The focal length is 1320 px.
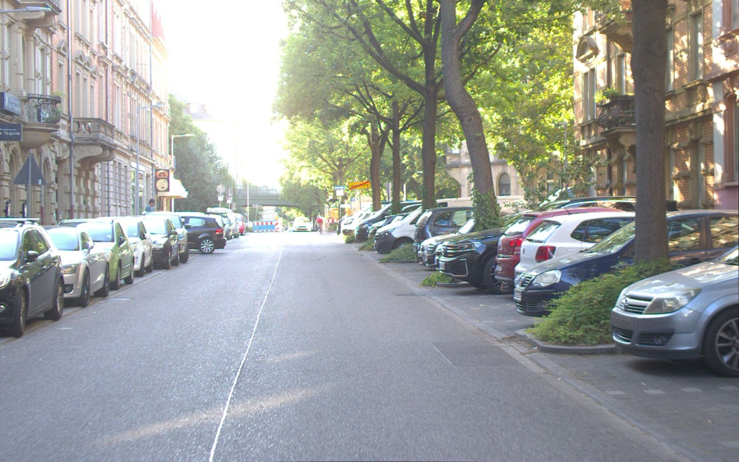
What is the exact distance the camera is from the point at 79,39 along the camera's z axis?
5214 centimetres

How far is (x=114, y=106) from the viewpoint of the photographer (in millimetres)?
62108

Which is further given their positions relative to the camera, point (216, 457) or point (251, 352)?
point (251, 352)

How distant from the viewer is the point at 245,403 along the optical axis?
10676mm

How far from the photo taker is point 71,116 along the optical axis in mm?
43696

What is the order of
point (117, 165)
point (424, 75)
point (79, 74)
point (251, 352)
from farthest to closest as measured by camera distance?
point (117, 165) → point (79, 74) → point (424, 75) → point (251, 352)

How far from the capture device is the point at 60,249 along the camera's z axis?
1969 centimetres

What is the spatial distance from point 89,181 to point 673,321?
44782 mm

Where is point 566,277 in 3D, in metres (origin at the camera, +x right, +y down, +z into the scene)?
(2.50, 0.63, 16.54)

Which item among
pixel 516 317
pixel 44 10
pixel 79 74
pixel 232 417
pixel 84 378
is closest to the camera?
pixel 232 417

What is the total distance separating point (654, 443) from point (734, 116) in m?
25.9

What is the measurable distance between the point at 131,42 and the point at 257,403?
5803 centimetres

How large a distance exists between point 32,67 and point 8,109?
10.6 ft

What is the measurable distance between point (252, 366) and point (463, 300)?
33.2 ft

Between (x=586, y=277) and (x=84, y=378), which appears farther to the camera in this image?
(x=586, y=277)

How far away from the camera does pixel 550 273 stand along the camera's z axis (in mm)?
16819

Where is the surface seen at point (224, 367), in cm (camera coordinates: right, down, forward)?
(-143, 140, 1327)

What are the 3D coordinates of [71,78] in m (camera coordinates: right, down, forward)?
(-11.29, -5.60, 50.41)

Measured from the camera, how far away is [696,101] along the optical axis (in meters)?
37.1

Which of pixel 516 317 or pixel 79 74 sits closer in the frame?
pixel 516 317

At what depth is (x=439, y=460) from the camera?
8.36 meters

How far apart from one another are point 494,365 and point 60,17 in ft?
112

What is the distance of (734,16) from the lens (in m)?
33.3
